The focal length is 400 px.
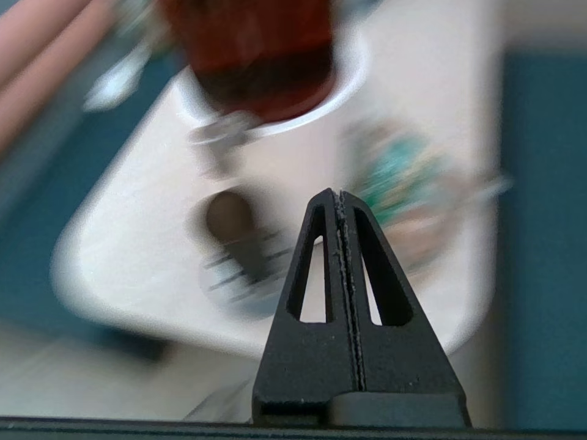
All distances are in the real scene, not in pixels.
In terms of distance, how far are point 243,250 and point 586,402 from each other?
2.071 ft

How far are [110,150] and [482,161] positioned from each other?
1063 millimetres

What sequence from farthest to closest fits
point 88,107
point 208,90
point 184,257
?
1. point 88,107
2. point 184,257
3. point 208,90

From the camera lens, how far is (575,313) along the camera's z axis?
69.9cm

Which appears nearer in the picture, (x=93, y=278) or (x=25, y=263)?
(x=93, y=278)

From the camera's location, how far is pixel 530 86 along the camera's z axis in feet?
3.311

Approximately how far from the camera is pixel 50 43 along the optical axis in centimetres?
117.4

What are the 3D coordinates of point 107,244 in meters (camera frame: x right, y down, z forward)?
(-0.312, 0.041, 0.662)

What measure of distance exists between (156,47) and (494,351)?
1469 millimetres

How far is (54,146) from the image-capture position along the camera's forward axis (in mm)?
1217

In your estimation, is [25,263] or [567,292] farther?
[25,263]

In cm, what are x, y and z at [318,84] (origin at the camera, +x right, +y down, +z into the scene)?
(2.4, -13.0, 37.6)

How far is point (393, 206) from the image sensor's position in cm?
47.3

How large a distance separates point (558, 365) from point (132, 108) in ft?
4.338

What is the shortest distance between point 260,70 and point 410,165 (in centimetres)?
22.1

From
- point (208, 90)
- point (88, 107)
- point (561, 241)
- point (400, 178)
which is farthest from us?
point (88, 107)

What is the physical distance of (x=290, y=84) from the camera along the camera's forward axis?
1.211 ft

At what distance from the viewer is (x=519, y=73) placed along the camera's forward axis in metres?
1.031

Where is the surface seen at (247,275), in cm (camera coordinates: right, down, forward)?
(-5.8, 7.0, 49.5)

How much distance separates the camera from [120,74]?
1.413 m

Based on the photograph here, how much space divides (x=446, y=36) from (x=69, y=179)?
108.1cm

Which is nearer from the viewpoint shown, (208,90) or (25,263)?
(208,90)

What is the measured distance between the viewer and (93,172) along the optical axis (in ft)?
3.829
